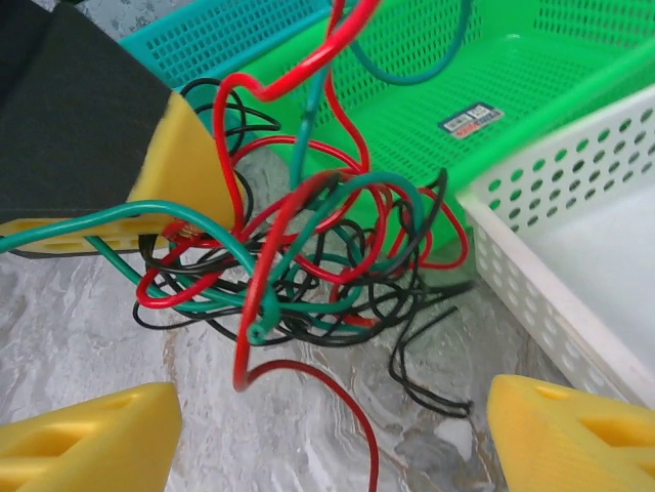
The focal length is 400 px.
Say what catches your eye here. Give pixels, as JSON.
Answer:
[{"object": "red strand", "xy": [366, 431]}]

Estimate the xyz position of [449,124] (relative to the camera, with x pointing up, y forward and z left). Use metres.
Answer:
(0.117, 0.381, -0.116)

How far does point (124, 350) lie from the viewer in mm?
312

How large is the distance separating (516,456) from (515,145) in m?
0.17

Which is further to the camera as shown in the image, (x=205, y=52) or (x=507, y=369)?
(x=205, y=52)

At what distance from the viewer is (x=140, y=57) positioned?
52.2 centimetres

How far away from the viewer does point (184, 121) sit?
106mm

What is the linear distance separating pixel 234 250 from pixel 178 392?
0.22m

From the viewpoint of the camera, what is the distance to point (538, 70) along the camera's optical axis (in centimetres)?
40.7

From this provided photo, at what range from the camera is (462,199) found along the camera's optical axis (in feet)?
0.69

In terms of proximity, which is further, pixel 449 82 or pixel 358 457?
pixel 449 82

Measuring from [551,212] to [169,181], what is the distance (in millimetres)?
253

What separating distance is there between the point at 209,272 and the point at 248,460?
0.560ft

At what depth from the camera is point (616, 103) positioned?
0.23 meters

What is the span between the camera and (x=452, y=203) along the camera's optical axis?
225 millimetres

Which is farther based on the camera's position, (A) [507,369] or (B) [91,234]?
(A) [507,369]

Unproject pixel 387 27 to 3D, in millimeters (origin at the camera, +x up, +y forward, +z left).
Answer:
(223, 404, -59)

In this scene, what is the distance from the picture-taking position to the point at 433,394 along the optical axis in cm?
23.1
